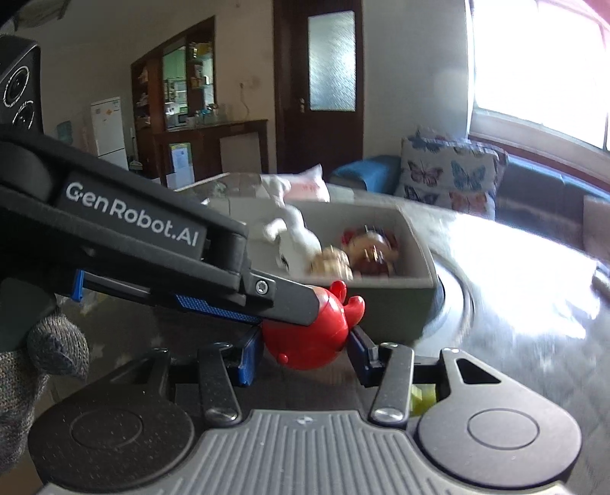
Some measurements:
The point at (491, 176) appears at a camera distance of 1.28 m.
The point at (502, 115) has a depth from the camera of 1.67 m.
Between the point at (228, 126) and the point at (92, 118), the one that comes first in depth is the point at (228, 126).
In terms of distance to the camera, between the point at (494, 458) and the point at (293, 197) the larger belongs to the point at (293, 197).
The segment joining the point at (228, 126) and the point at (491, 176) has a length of 1.98 m.
